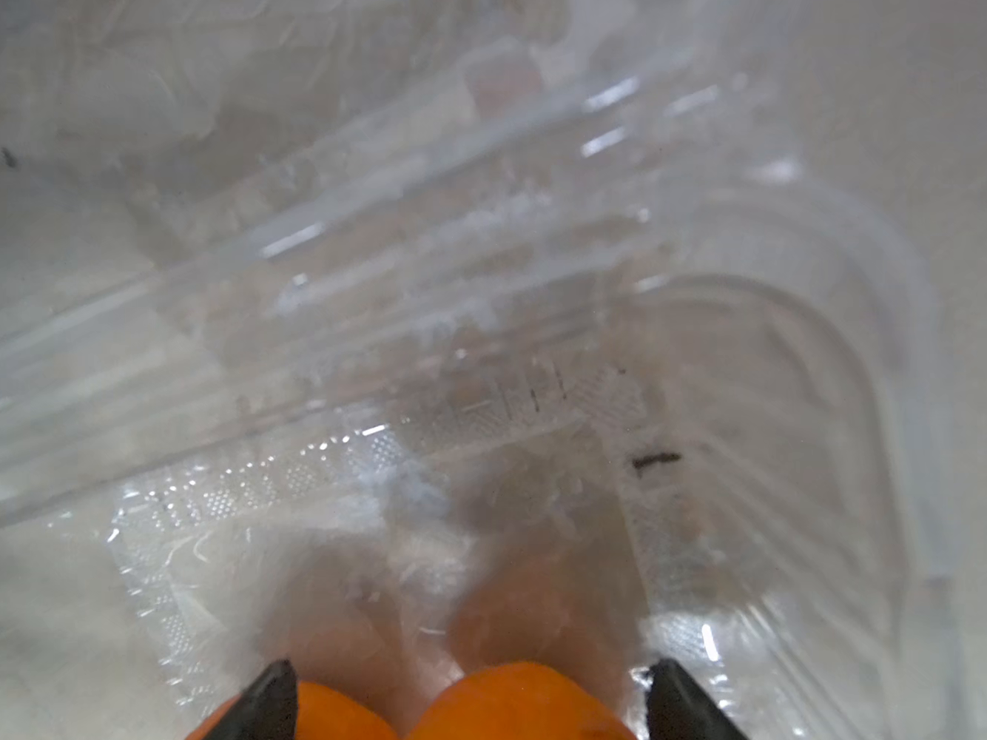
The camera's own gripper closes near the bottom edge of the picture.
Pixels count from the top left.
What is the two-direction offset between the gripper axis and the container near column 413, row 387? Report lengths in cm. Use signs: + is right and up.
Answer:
-1.4, 4.4
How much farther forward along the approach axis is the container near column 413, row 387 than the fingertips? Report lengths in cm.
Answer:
3.8
